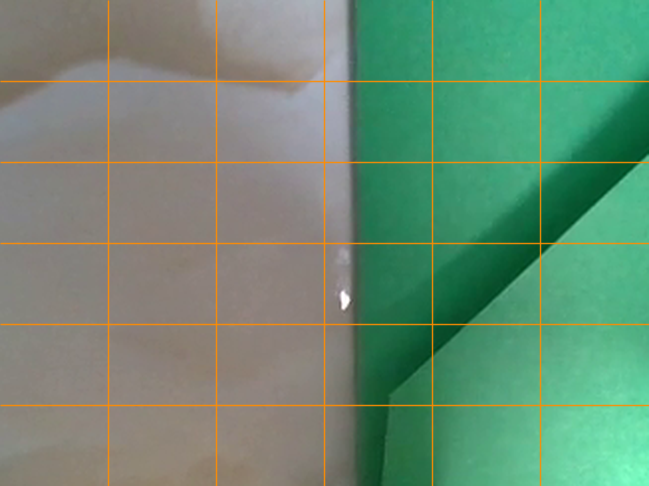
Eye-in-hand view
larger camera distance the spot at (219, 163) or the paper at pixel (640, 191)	the paper at pixel (640, 191)
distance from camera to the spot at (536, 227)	8.5 cm
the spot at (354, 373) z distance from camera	8.3 cm
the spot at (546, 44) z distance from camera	7.6 cm
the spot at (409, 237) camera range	7.9 cm
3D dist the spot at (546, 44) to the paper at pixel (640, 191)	2.4 cm
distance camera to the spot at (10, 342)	6.5 cm
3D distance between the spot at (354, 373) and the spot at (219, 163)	2.9 cm
